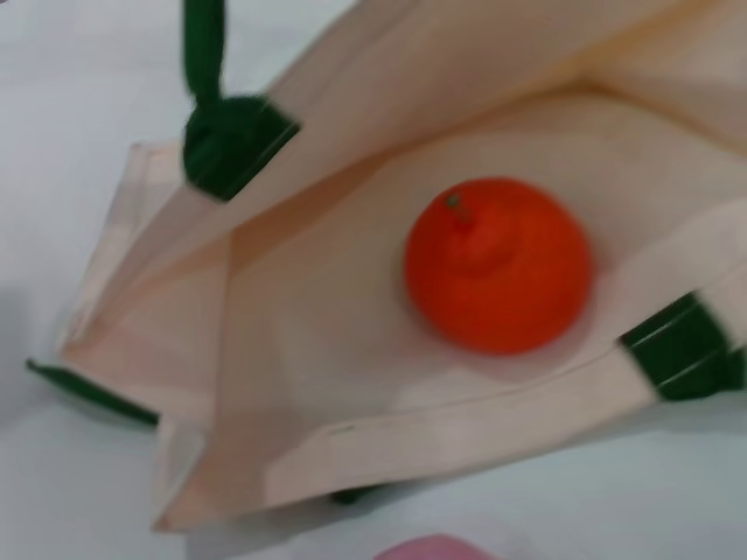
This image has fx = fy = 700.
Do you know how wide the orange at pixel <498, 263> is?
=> 8.3 cm
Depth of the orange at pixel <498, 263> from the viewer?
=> 30.2 cm
